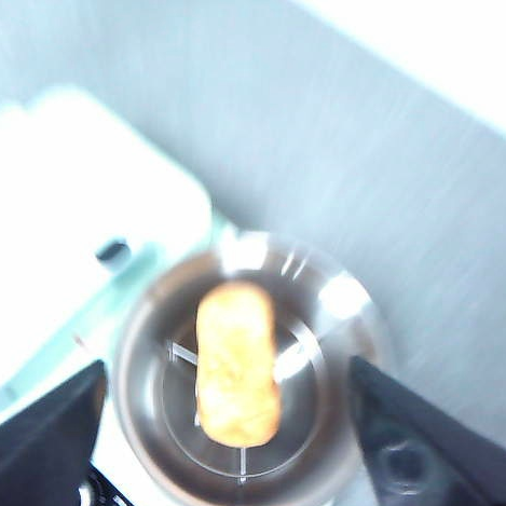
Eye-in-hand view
### Still short of the steamer located at (245, 372) after the jaws advance 20 cm straight ahead? Answer in JSON.
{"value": false}

### Looking at the image, how far left or right of the fingertips is the steamer located at (245, 372)? Answer in cm. Answer in JSON. Positive means right.
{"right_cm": 1.0}

